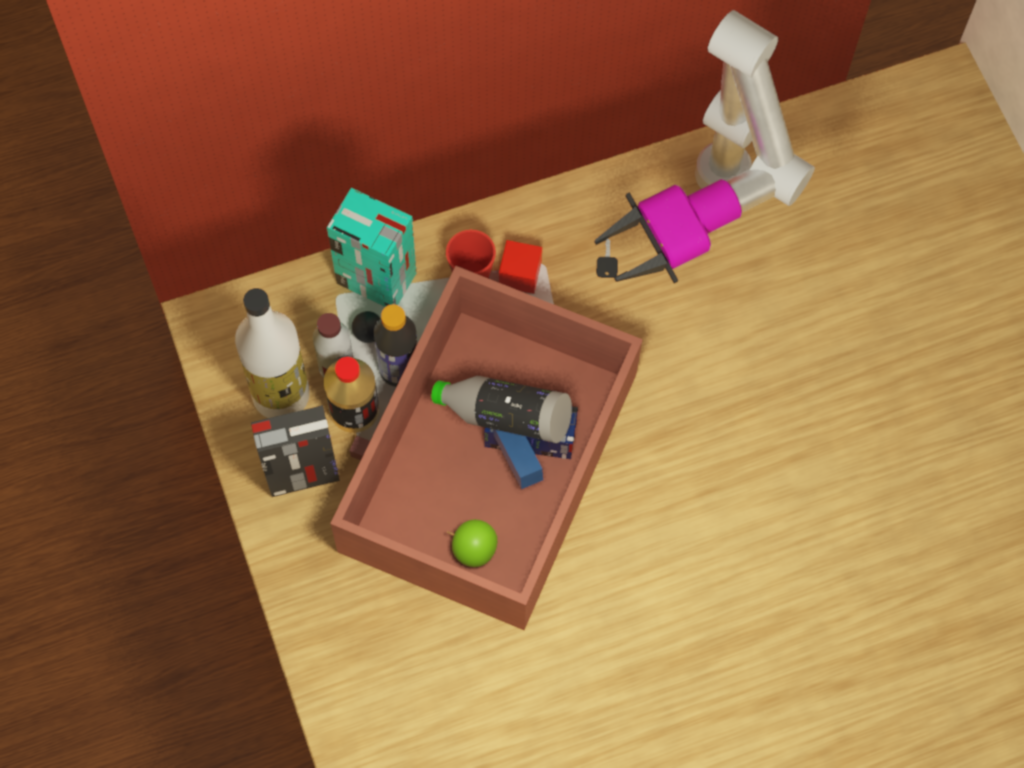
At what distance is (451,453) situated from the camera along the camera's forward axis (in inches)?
103.03

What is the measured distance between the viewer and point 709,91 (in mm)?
3295

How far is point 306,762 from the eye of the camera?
10.434 feet

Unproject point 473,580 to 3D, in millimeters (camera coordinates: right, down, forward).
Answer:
(-47, 238, 2432)

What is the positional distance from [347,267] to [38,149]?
3.841 feet

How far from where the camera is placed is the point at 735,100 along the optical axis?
2.525m

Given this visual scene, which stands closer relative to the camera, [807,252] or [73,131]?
[807,252]

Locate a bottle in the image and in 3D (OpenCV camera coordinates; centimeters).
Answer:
[331, 341], at (-22.9, -5.4, 254.9)

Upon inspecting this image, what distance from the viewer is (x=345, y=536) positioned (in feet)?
8.143

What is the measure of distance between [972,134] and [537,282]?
652 mm

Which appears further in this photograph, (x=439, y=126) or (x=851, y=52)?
(x=851, y=52)

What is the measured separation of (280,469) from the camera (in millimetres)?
2510

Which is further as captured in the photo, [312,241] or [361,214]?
[312,241]

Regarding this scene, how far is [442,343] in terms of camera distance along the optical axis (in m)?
2.648

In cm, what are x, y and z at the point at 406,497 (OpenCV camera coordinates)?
(-13.6, 14.7, 259.4)

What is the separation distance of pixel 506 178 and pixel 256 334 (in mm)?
980

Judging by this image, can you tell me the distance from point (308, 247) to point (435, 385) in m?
0.815

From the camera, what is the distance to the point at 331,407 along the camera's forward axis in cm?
257.7
